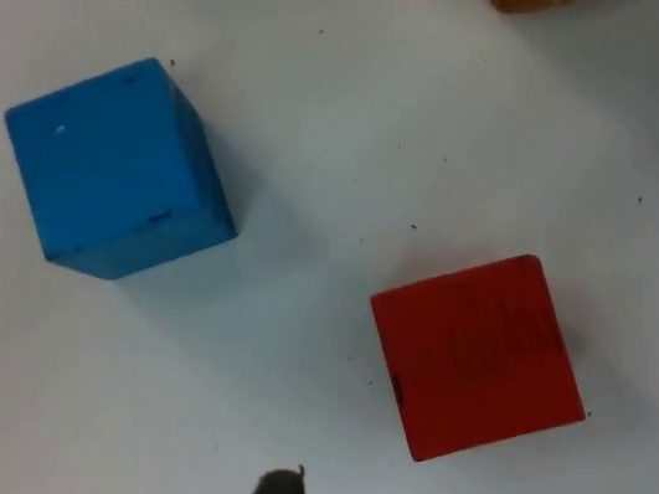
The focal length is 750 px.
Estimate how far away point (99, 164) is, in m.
0.225
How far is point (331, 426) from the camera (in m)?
0.261
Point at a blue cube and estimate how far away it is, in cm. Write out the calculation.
Location: (118, 170)
Edges: (87, 81), (148, 265)
Apparent size = sqrt((148 - 87)^2 + (265 - 81)^2) = 194 px
Physical size: about 6.3 cm
Depth = focal length * physical size / apparent size = 750 * 6.3 / 194 = 24.4 cm
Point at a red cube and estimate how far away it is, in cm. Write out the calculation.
Location: (479, 366)
Edges: (391, 379), (560, 336)
Apparent size = sqrt((560 - 391)^2 + (379 - 336)^2) = 174 px
Physical size: about 4.8 cm
Depth = focal length * physical size / apparent size = 750 * 4.8 / 174 = 20.7 cm
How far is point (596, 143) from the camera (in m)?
0.262
